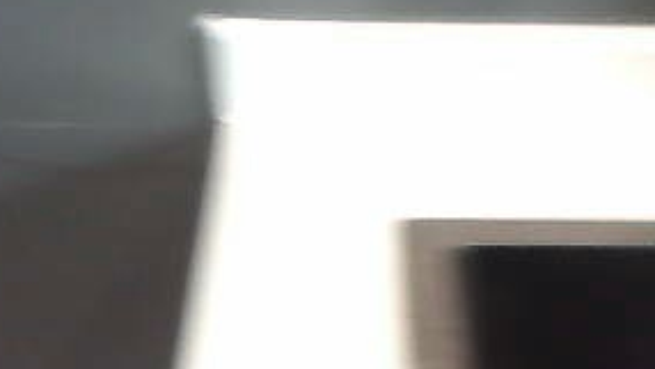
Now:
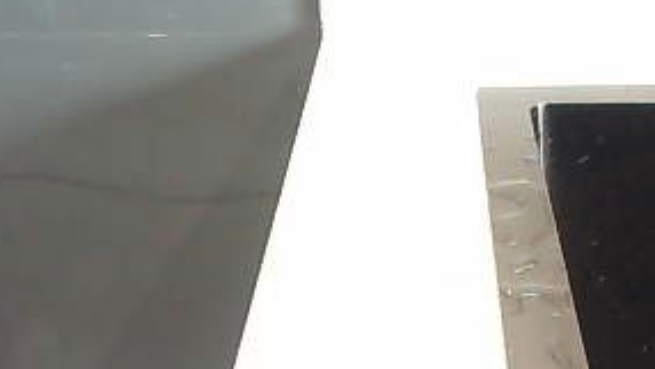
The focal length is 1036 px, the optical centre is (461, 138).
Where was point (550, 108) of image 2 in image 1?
[464, 249]
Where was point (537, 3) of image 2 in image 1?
[456, 102]
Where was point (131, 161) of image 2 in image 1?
[24, 250]
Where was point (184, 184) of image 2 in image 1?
[81, 273]
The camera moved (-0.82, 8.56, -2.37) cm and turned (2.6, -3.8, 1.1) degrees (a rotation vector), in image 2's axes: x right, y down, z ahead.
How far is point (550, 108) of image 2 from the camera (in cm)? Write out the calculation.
In image 1: (464, 249)
Lens distortion: small
Corrected for the turn = (464, 249) rotated by (-2.6, 3.8, -1.1) degrees = (536, 296)
Shift in y = 296 - 108 = 188 px
Pixels from centre = 296 - 138 = 158 px
Depth = (focal length * move down - pixels from centre * move ahead) / shift = (1036 * 8.56 - 158 * (-2.37)) / 188 = (8868.16 - (-374.46)) / 188 = 9242.62 / 188 = 49.2 cm
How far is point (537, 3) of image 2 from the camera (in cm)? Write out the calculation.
In image 1: (456, 102)
Lens distortion: small
Corrected for the turn = (456, 102) rotated by (-2.6, 3.8, -1.1) degrees = (525, 148)
Shift in y = 148 - 3 = 145 px
Pixels from centre = 148 - 138 = 10 px
Depth = (focal length * move down - pixels from centre * move ahead) / shift = (1036 * 8.56 - 10 * (-2.37)) / 145 = (8868.16 - (-23.7)) / 145 = 8891.86 / 145 = 61.3 cm
